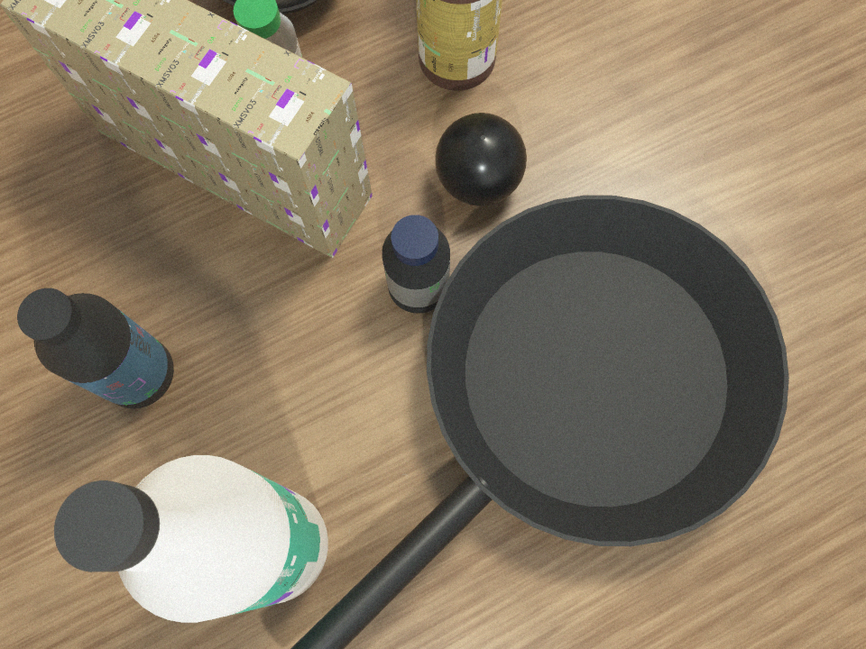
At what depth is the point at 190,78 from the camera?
1.608 ft

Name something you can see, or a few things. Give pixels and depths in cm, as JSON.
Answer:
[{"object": "bottle", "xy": [196, 538], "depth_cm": 33.9}]

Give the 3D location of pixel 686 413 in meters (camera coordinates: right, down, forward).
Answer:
(0.178, 0.062, 0.589)

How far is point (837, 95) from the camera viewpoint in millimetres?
661

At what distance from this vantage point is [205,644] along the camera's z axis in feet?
1.815

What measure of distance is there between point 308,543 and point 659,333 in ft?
0.953

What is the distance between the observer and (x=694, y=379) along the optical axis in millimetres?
595

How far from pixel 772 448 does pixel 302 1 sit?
49.2cm

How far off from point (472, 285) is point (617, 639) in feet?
0.841

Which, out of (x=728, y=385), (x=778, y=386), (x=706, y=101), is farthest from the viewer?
(x=706, y=101)

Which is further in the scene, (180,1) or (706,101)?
(706,101)

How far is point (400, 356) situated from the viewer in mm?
606

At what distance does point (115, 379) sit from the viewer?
20.71 inches

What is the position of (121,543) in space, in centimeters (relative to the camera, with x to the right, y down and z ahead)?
(-10.4, 7.3, 27.9)

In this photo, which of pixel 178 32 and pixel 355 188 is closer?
pixel 178 32

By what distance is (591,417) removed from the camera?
0.588 metres

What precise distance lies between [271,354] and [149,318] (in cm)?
9.5

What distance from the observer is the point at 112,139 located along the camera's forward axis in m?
0.654
